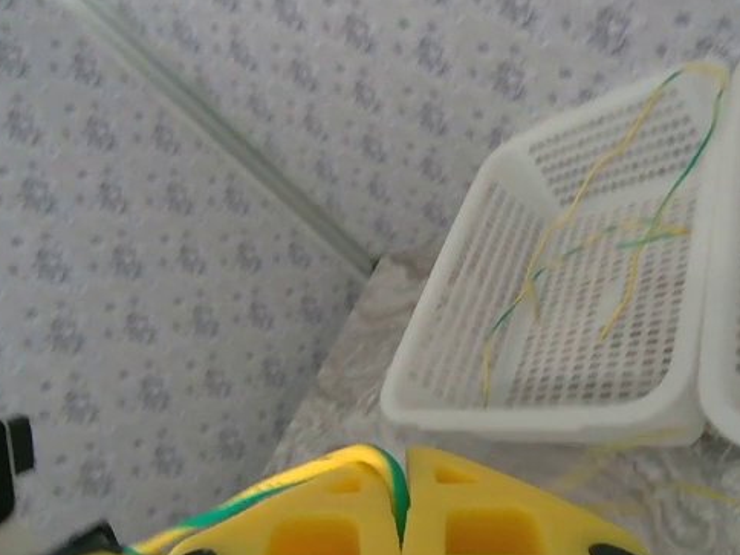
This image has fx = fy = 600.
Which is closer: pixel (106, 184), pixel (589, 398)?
Pixel (589, 398).

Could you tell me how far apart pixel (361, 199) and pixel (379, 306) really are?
About 6.5 inches.

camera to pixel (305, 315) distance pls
About 36.9 inches.

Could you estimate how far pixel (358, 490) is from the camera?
About 3.1 inches.

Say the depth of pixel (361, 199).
About 35.1 inches.

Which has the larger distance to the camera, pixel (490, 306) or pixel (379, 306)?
Pixel (379, 306).

